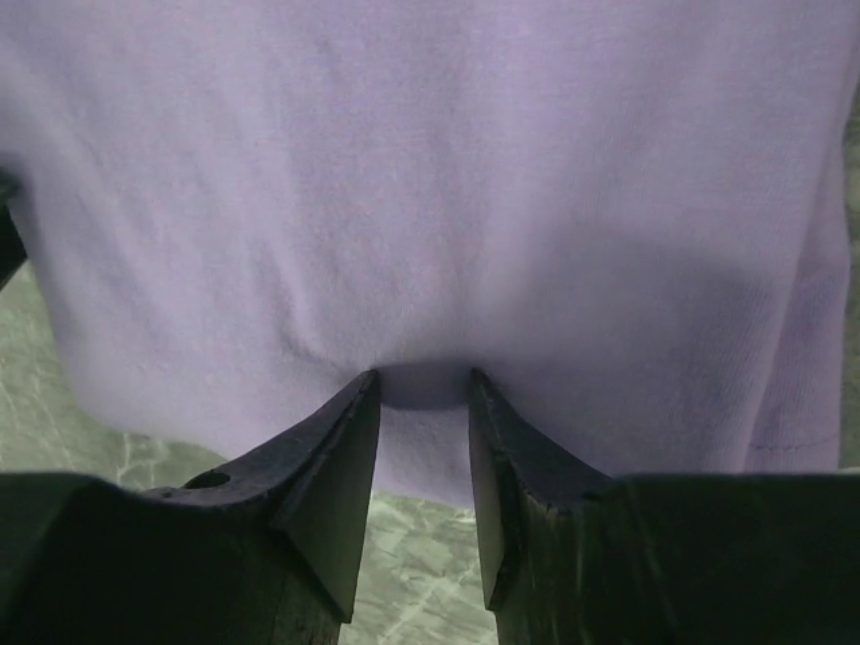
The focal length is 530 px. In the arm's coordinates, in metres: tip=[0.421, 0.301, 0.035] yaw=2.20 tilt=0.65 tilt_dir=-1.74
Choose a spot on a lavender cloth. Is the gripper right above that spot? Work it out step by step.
Lavender cloth: at (430, 202)
Going straight down, the gripper lands at: (430, 377)
Offset right in the picture ≈ 0.000 m
Offset up in the picture ≈ 0.051 m
Picture right, in the arm's axes = (cos(yaw), sin(yaw)) = (cos(2.20), sin(2.20)) = (-0.589, 0.808)
Picture up, in the arm's axes = (-sin(yaw), cos(yaw)) = (-0.808, -0.589)
Move = offset right × picture right + offset up × picture up = 0.000 × (-0.589, 0.808) + 0.051 × (-0.808, -0.589) = (-0.041, -0.030) m
Goal = tip + move = (0.421, 0.301) + (-0.041, -0.030) = (0.380, 0.271) m
Distance to move = √((-0.041)² + (-0.030)²) = 0.051 m
Lined up (within 0.02 m)? 0.051 ≥ 0.02, so no
